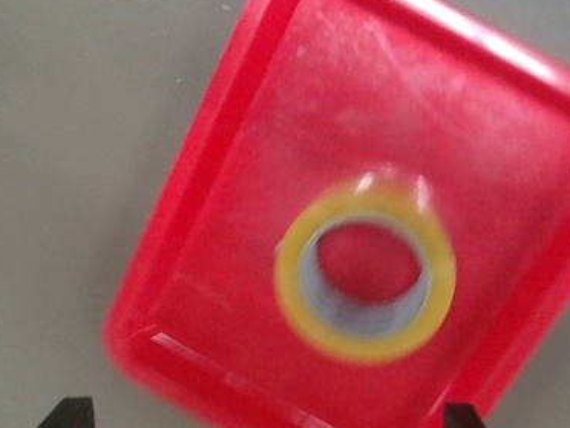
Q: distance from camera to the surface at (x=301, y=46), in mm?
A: 387 millimetres, roughly.
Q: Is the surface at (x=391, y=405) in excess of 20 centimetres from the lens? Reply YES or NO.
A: YES
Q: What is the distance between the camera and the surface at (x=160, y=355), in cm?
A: Looks like 46 centimetres.
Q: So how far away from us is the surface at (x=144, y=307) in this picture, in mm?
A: About 448 millimetres.
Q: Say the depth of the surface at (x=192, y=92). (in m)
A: I'd say 0.41 metres.
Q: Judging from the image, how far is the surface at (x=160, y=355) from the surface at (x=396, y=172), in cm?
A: My estimate is 22 centimetres.
